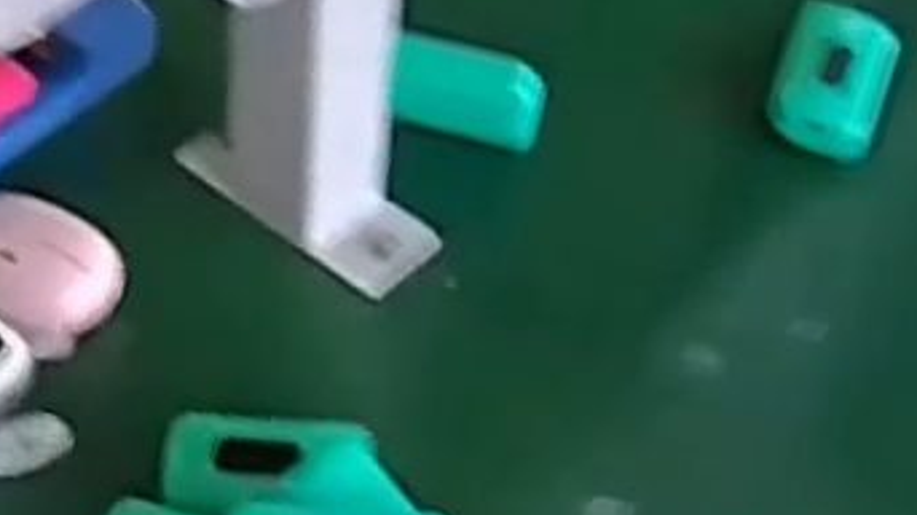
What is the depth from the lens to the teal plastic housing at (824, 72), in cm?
70.0
